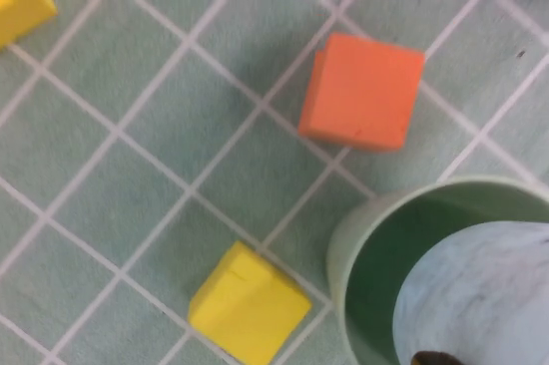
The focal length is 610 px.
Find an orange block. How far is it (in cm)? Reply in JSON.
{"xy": [363, 84], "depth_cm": 24.2}
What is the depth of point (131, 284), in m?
0.290
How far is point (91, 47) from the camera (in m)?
0.287
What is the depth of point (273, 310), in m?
0.247
